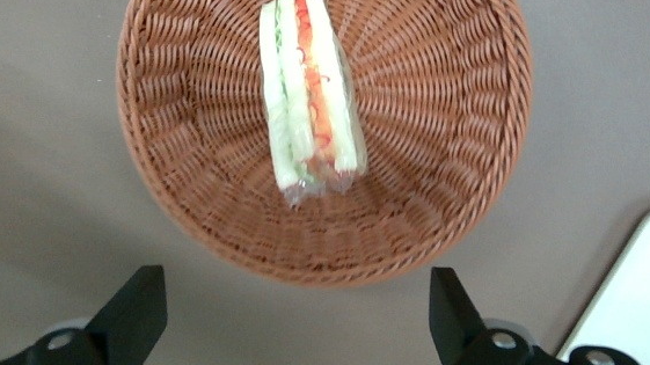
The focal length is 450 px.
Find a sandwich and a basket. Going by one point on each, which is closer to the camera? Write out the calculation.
Sandwich: pixel (307, 96), depth ≈ 26.8 cm
Basket: pixel (448, 136), depth ≈ 35.9 cm
Depths: 26.8 < 35.9
Answer: sandwich
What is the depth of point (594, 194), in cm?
37.6
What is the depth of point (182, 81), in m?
0.360
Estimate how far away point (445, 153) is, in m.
0.362
